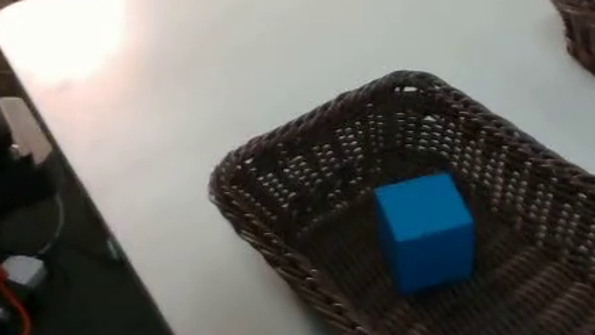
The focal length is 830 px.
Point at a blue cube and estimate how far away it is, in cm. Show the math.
Position in the image: (422, 214)
Edges: (412, 178), (441, 283)
Size in the image = sqrt((441 - 412)**2 + (283 - 178)**2) = 109 px
True size ~ 6.9 cm
Distance from the camera = focal length * true size / size in the image = 830 * 6.9 / 109 = 52.5 cm
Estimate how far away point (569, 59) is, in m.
0.721
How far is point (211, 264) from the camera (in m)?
0.575
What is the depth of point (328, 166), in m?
0.601
